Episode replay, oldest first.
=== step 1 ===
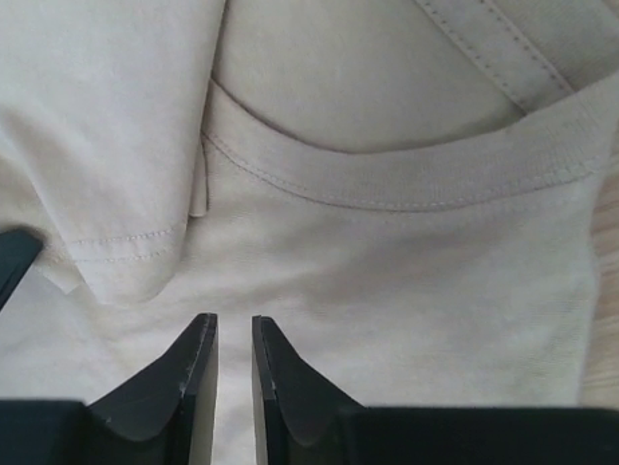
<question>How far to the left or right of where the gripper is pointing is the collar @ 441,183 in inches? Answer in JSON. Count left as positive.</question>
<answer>{"left_in": -2.2}</answer>
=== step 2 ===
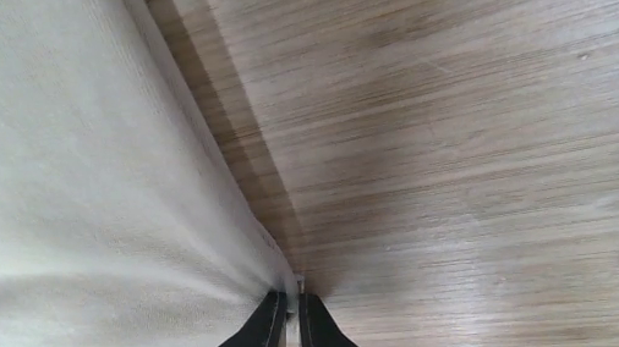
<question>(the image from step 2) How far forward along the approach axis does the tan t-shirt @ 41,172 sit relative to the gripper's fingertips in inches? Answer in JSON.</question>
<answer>{"answer_in": 0.6}</answer>
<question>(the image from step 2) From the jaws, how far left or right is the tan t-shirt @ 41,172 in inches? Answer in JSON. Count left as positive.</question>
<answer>{"left_in": 2.6}</answer>
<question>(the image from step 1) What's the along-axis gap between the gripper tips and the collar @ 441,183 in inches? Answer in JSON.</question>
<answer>{"answer_in": 0.9}</answer>
